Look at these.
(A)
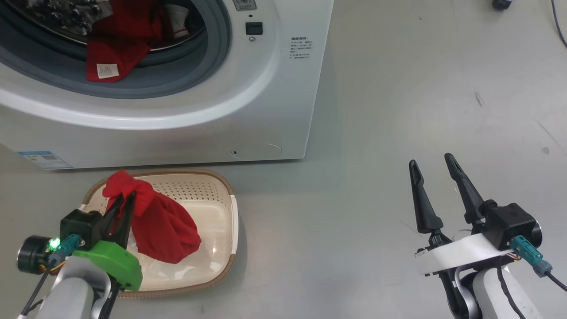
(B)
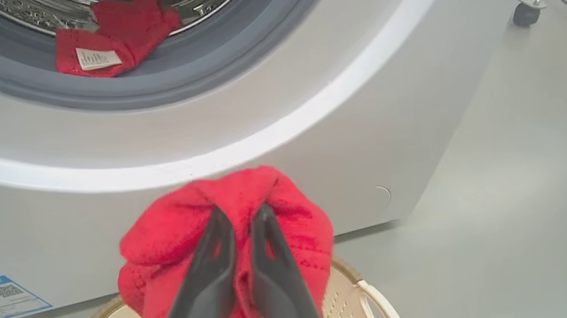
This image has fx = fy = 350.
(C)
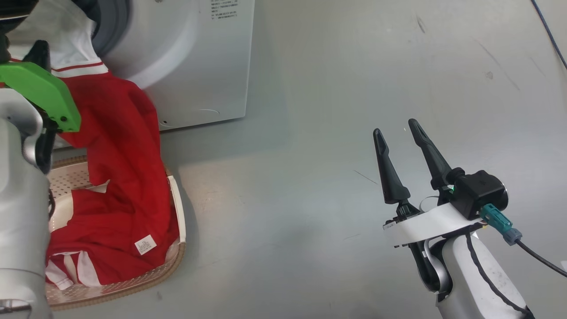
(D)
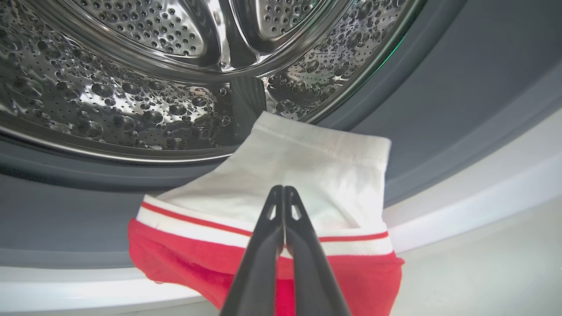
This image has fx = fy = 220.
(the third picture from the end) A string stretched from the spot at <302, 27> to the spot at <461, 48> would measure 5.4 in.
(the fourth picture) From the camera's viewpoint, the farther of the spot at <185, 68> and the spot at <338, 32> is the spot at <185, 68>.
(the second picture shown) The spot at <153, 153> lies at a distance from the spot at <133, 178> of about 1.3 in.
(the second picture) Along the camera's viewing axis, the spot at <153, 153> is 11.4 in out.
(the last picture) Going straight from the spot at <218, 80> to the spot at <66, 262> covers 13.4 in.
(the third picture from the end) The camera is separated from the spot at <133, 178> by 11.8 in.
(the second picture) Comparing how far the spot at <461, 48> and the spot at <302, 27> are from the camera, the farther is the spot at <461, 48>.
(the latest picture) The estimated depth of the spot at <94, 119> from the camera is 10.8 in.
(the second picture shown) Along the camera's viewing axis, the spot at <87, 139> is 10.3 in out.
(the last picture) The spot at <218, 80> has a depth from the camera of 15.2 in.
